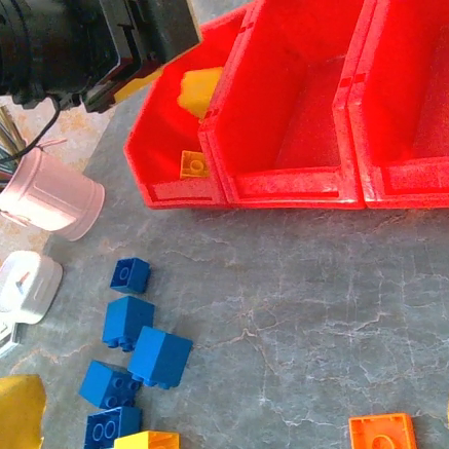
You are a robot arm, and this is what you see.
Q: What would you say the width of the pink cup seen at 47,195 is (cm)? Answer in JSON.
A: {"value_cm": 11.1}
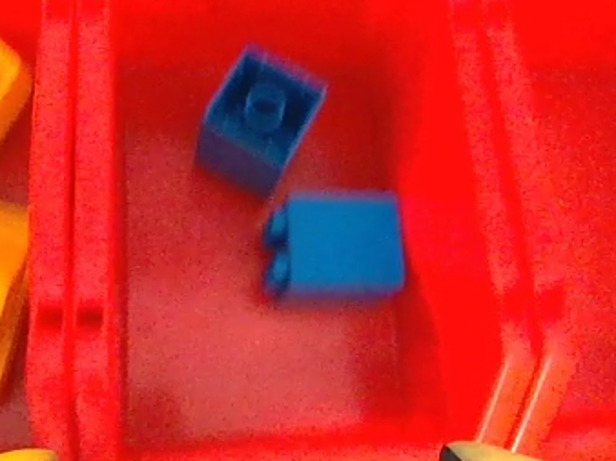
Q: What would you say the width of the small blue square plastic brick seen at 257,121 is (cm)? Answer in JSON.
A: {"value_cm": 3.2}
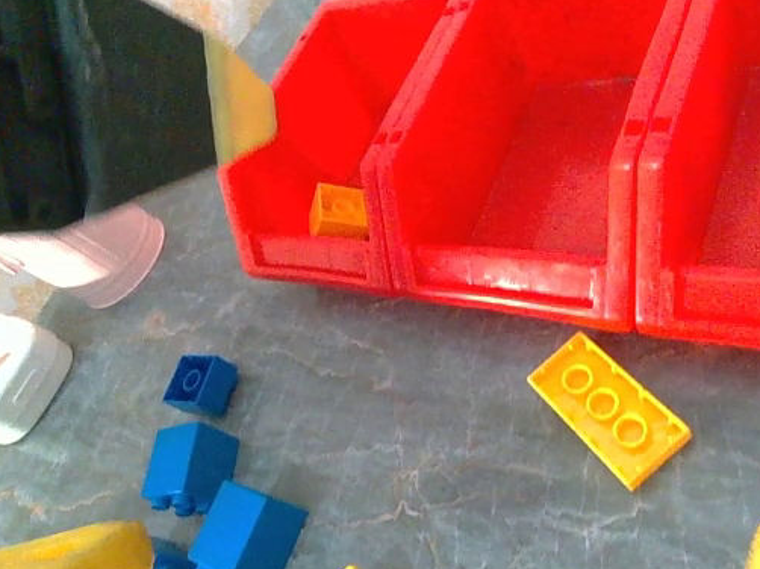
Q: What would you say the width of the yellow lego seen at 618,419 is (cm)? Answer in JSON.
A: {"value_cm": 3.1}
